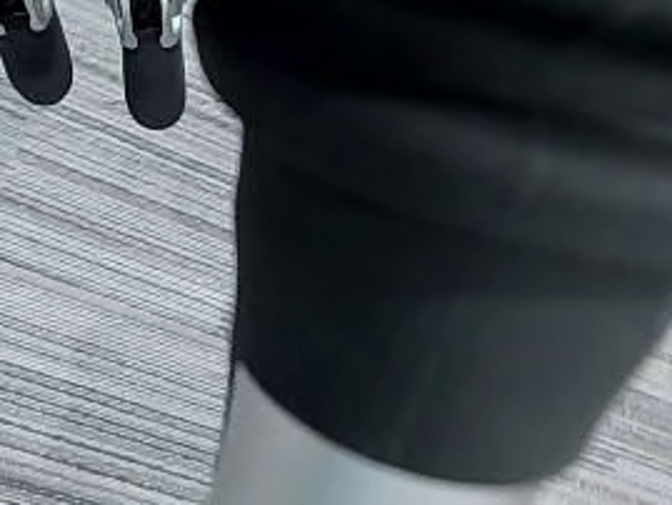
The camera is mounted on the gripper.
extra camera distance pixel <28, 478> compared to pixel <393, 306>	50 cm.
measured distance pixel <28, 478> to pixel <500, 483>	57 cm.
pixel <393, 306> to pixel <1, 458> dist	57 cm.
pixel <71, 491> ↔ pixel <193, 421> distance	11 cm.
